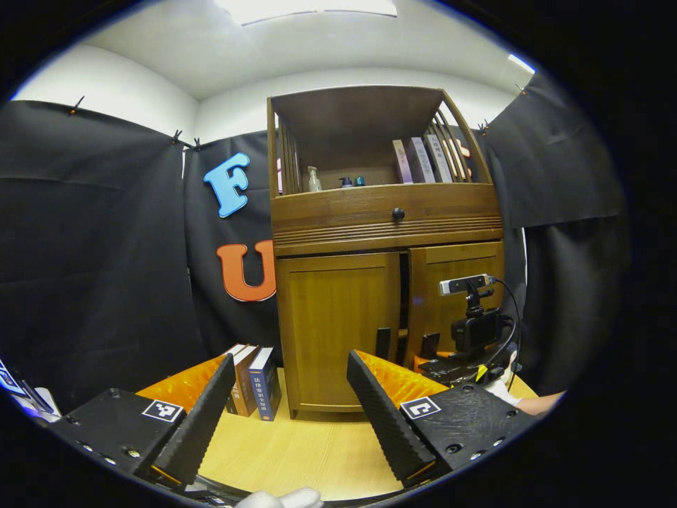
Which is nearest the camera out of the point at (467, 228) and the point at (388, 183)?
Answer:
point at (467, 228)
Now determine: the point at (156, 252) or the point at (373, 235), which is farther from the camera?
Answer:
point at (156, 252)
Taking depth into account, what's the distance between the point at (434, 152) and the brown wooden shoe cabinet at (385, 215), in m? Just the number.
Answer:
0.416
